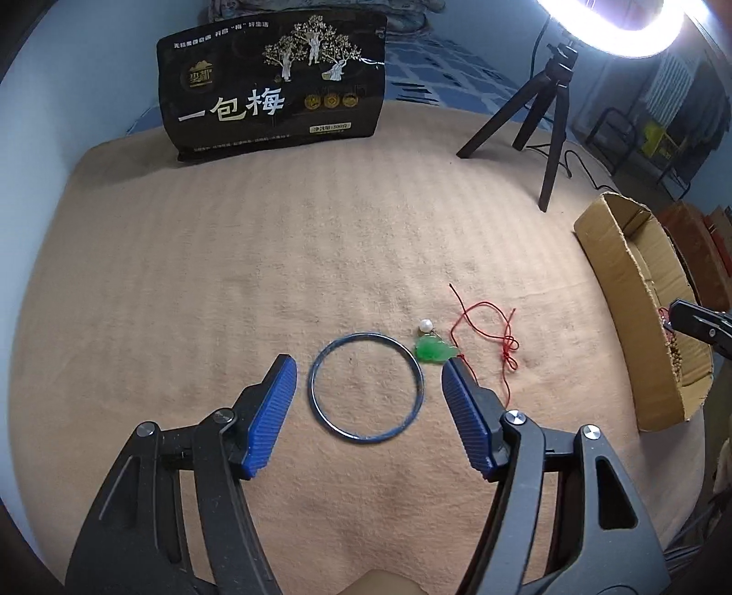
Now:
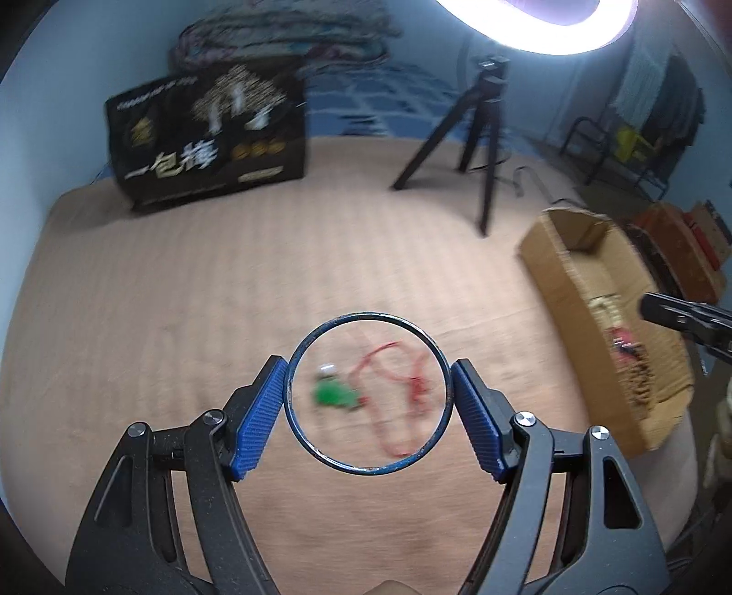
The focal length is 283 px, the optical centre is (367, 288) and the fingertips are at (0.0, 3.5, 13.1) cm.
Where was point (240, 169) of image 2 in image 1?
[310, 120]
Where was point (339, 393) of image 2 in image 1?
[438, 350]
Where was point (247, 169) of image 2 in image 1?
[316, 121]
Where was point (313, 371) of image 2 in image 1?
[411, 327]
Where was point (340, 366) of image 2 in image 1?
[438, 322]
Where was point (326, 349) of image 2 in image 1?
[423, 305]
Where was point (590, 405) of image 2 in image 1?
[632, 377]
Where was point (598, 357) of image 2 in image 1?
[650, 330]
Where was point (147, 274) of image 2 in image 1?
[202, 223]
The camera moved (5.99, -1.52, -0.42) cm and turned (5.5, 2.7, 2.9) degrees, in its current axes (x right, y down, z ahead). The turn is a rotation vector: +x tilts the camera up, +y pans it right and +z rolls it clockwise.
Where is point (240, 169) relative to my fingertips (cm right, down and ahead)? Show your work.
Same point in image 1: (310, 120)
Lens distortion: too large to triangulate
Depth by eye ≈ 27.2 cm
Right of the camera ≈ -14.1 cm
Down from the camera ≈ -13.3 cm
Offset = (right, down, depth) − fingertips = (-14.1, -13.3, 27.2) − (0.0, 3.5, 13.1) = (-14.1, -16.8, 14.1) cm
Would closing now pinch that exact spot? no
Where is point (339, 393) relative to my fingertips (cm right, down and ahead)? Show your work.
Same point in image 1: (438, 350)
Lens distortion: small
Without the rotation = (438, 350) rotated by (-5.5, -2.7, -2.9) degrees = (429, 375)
Shift in x = 429 − 339 = 90 px
Pixels from centre = 429 − 367 = 62 px
Depth = (focal length × move right − pixels from centre × move ahead) / shift = (283 × 5.99 − 62 × (-0.42)) / 90 = (1695.17 − (-26.04)) / 90 = 1721.21 / 90 = 19.1 cm
Right of the camera ≈ -2.0 cm
Down from the camera ≈ 7.5 cm
Offset = (right, down, depth) − fingertips = (-2.0, 7.5, 19.1) − (0.0, 3.5, 13.1) = (-2.0, 4.0, 6.0) cm
Would closing now pinch that exact spot? no
